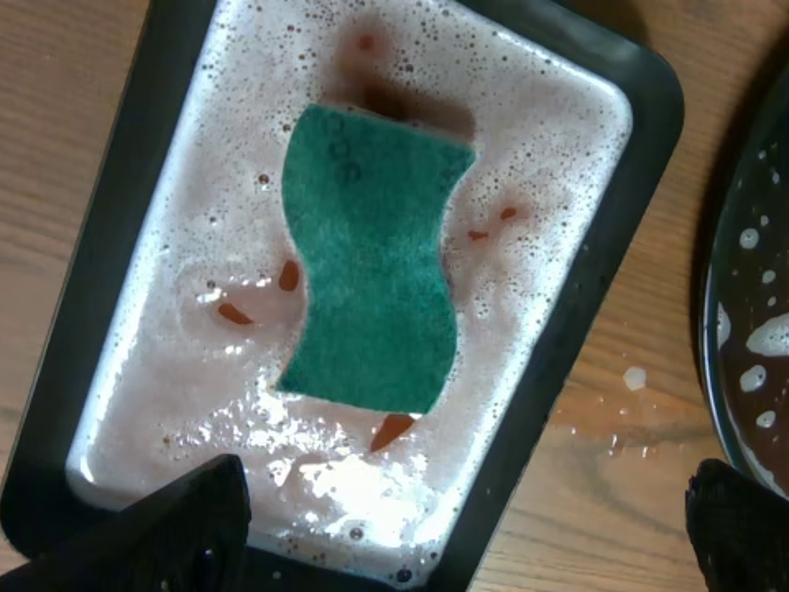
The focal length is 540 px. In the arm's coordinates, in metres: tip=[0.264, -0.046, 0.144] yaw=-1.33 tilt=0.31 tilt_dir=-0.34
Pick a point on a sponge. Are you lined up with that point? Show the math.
Sponge: at (370, 262)
Going straight down, the gripper lands at: (412, 321)
Error right in the picture ≈ -0.016 m
Error up in the picture ≈ 0.024 m
Picture right, in the arm's axes = (cos(yaw), sin(yaw)) = (cos(-1.33), sin(-1.33)) = (0.238, -0.971)
Picture up, in the arm's axes = (-sin(yaw), cos(yaw)) = (0.971, 0.238)
Move = error right × picture right + error up × picture up = -0.016 × (0.238, -0.971) + 0.024 × (0.971, 0.238) = (0.019, 0.021) m
Goal = tip + move = (0.264, -0.046) + (0.019, 0.021) = (0.283, -0.025) m
Distance to move = √(0.019² + 0.021²) = 0.028 m
Lined up (within 0.02 m)? 0.028 ≥ 0.02, so no
